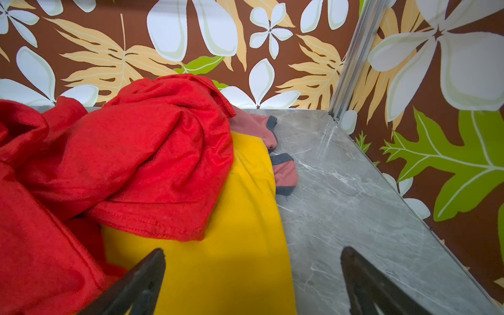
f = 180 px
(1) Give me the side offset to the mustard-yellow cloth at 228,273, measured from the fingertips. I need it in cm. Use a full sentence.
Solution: Laterally, the mustard-yellow cloth at 228,273 lies away from the gripper tips by 1.9 cm to the left.
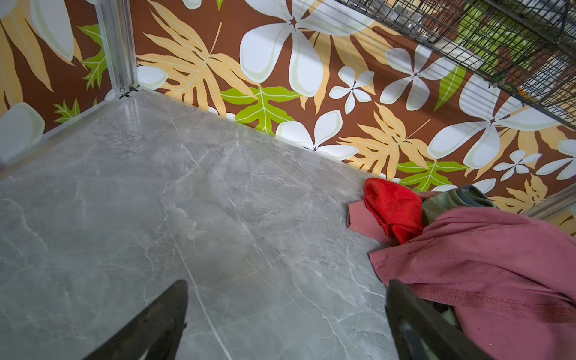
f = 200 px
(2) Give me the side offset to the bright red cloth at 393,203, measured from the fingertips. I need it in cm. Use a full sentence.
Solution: Laterally, the bright red cloth at 393,203 lies away from the gripper tips by 21.7 cm to the right.
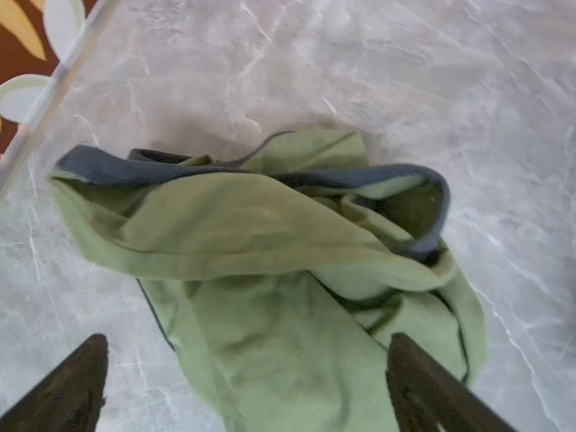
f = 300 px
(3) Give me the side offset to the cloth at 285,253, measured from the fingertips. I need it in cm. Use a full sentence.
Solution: Laterally, the cloth at 285,253 lies away from the gripper tips by 2.0 cm to the right.
